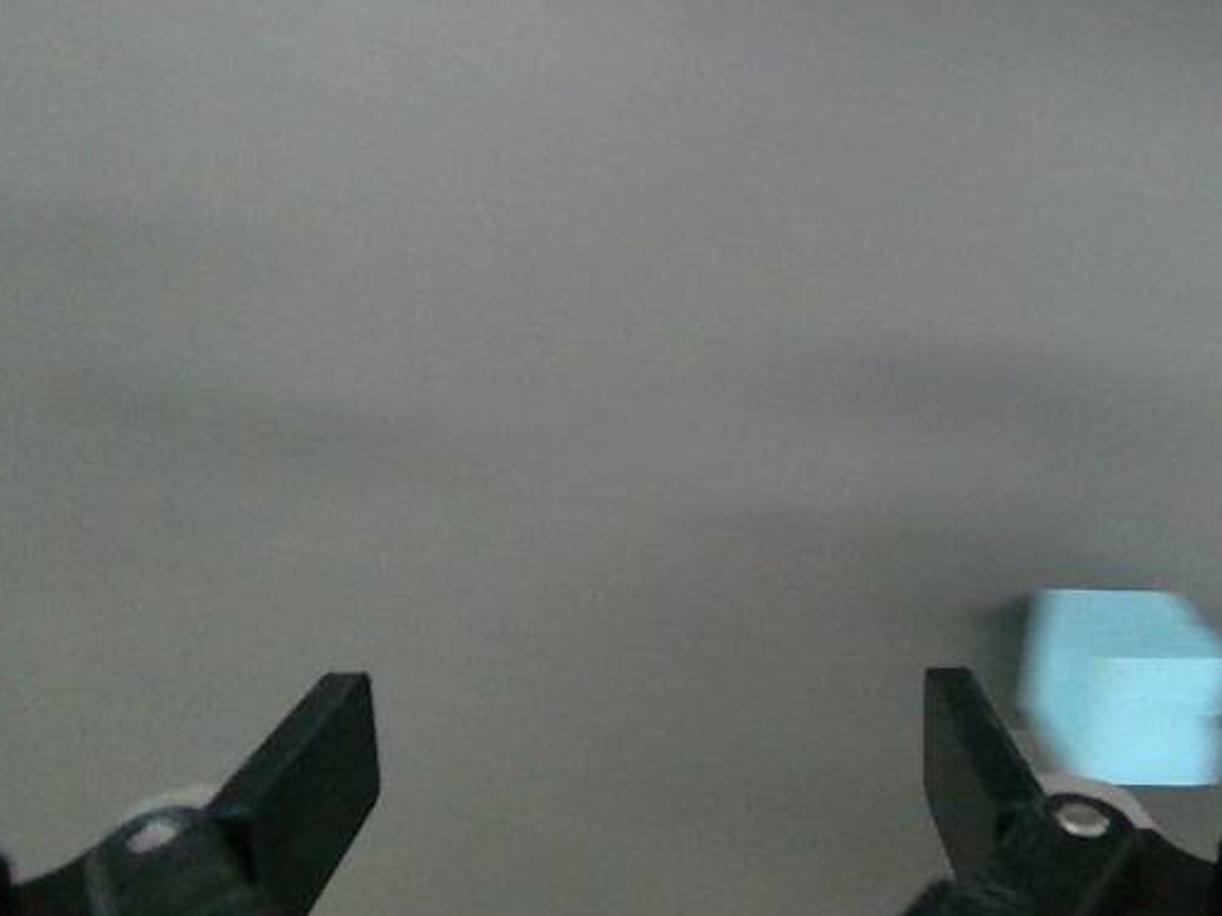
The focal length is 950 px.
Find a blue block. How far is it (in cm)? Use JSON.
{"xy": [1128, 686], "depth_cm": 39.3}
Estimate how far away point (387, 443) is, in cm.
42.3
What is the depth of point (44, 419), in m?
0.421
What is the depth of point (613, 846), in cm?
48.0
